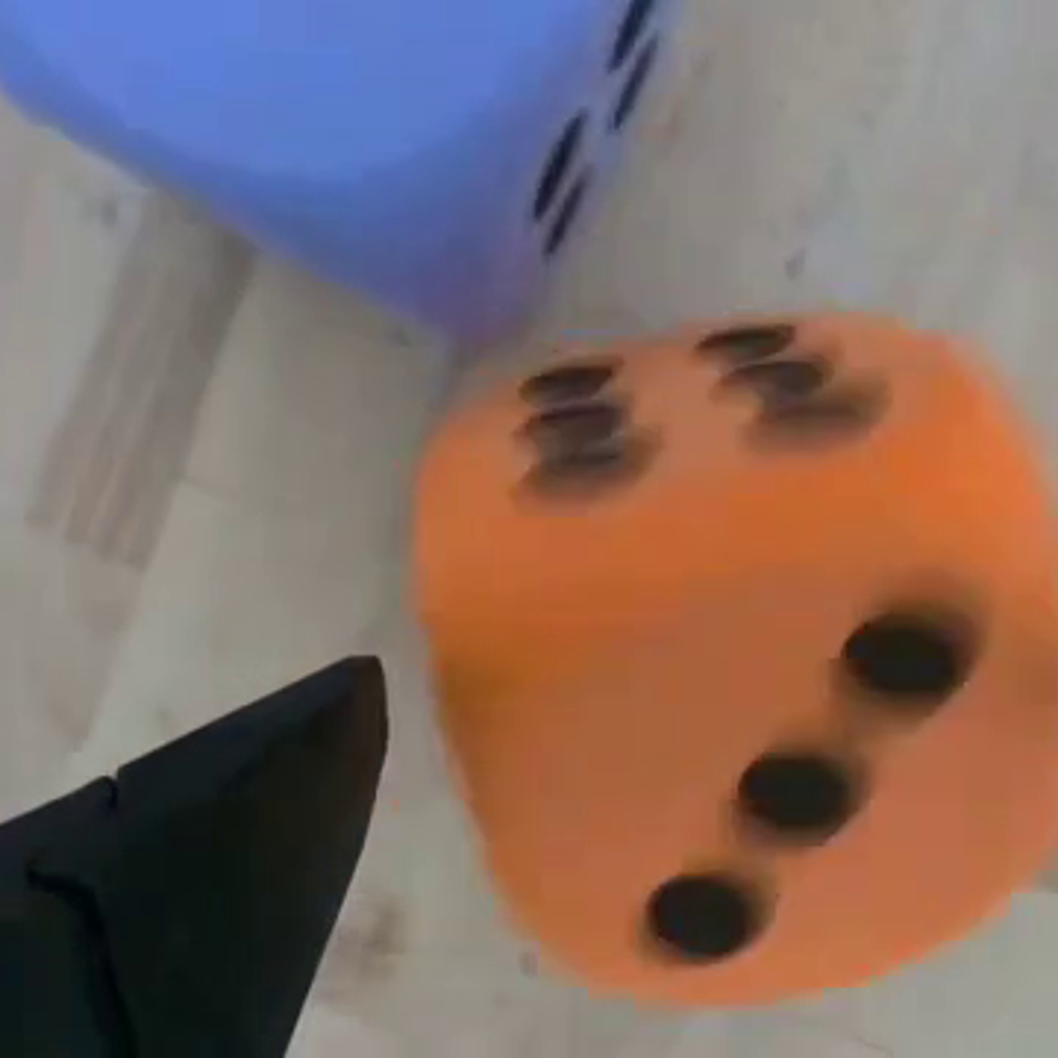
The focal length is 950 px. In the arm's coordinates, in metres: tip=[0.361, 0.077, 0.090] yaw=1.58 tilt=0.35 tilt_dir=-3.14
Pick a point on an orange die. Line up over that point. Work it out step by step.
Orange die: at (750, 653)
Going straight down, the gripper lands at: (734, 689)
Gap right in the image ≈ 0.002 m
Gap up in the image ≈ 0.005 m
Image right, in the arm's axes = (cos(yaw), sin(yaw)) = (cos(1.58), sin(1.58)) = (-0.009, 1.000)
Image up, in the arm's axes = (-sin(yaw), cos(yaw)) = (-1.000, -0.009)
Move = gap right × image right + gap up × image up = 0.002 × (-0.009, 1.000) + 0.005 × (-1.000, -0.009) = (-0.005, 0.002) m
Target = tip + move = (0.361, 0.077) + (-0.005, 0.002) = (0.356, 0.079) m
Distance to move = √((-0.005)² + 0.002²) = 0.005 m
Lined up before moving (within 0.02 m)? 0.005 < 0.02, so yes
